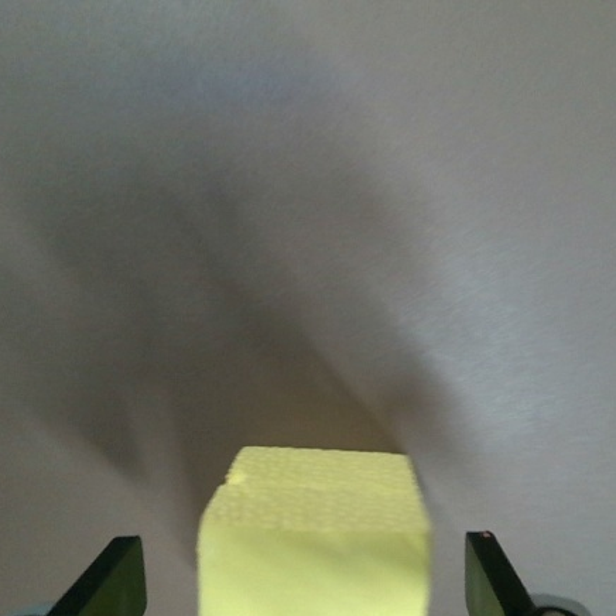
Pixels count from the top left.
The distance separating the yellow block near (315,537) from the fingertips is 1.3 in.
